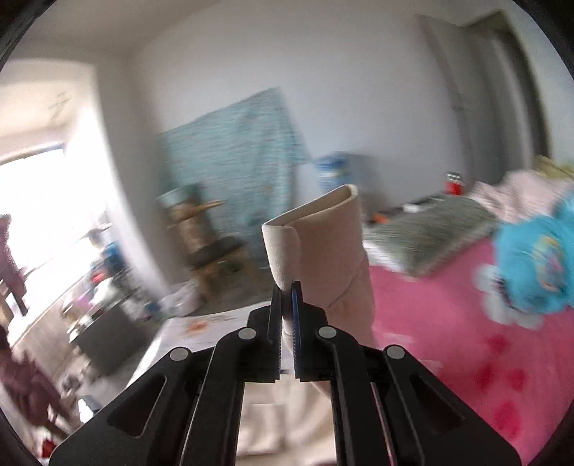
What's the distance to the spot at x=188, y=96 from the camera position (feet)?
Roughly 5.4 feet.
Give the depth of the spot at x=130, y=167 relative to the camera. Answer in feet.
Roughly 5.0 feet.
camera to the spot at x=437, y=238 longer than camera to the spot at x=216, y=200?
No.
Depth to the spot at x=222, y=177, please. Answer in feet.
Roughly 6.3 feet.
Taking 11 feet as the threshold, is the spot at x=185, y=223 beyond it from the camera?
No.
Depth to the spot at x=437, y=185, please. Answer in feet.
Roughly 6.0 feet.
